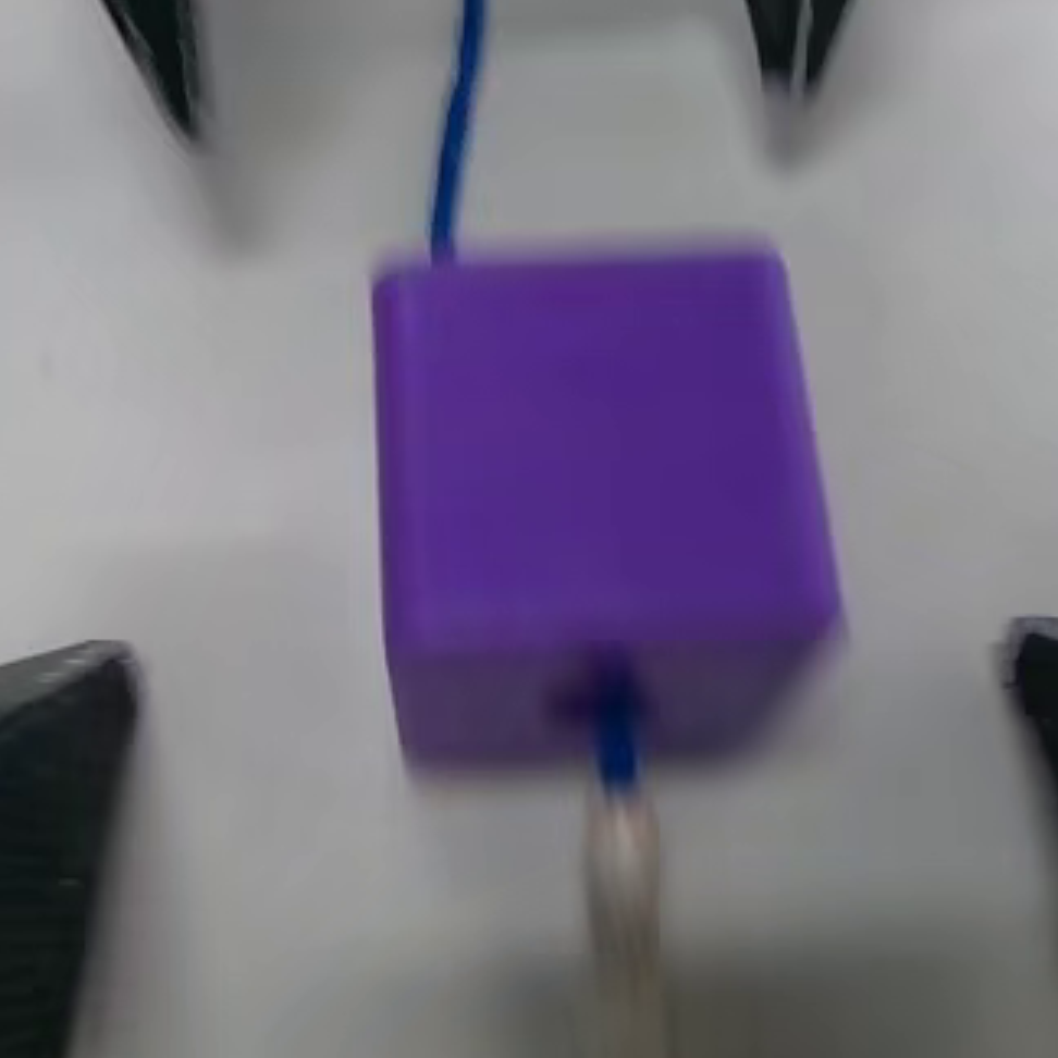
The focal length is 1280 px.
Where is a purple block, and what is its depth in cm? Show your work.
Pixel: (599, 471)
Endpoints: (381, 515), (822, 492)
Span in pixels = √((822 − 381)² + (515 − 492)²) = 442 px
Actual span ≈ 2.9 cm
Distance = focal length × actual span / span in pixels = 1280 × 2.9 / 442 = 8.4 cm
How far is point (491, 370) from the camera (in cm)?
8.8
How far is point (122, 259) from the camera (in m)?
0.126
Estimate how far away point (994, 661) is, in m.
0.106
